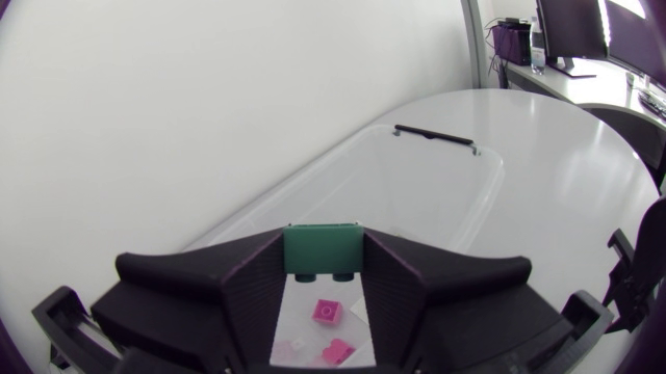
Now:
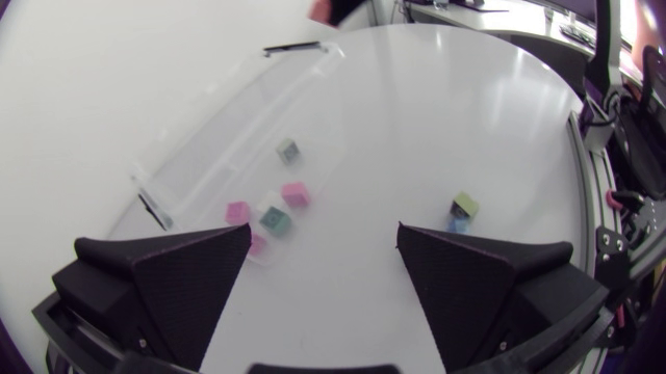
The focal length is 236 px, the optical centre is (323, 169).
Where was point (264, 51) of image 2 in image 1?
[395, 129]
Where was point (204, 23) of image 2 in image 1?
[304, 61]
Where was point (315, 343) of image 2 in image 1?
out of view
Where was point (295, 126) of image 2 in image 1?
hidden
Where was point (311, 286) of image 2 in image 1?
out of view
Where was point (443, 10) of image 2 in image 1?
[540, 74]
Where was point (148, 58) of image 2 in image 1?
[235, 91]
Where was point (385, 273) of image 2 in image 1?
out of view
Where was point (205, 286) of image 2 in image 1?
on the gripper
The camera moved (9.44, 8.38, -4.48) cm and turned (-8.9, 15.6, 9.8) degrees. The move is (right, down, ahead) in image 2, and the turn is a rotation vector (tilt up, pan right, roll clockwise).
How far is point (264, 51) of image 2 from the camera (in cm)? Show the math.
Match in image 1: (395, 129)
Lens distortion: too large to triangulate
Estimated depth ≈ 34.0 cm
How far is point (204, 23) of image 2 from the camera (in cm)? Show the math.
Match in image 1: (304, 61)
Lens distortion: too large to triangulate
Estimated depth ≈ 51.5 cm
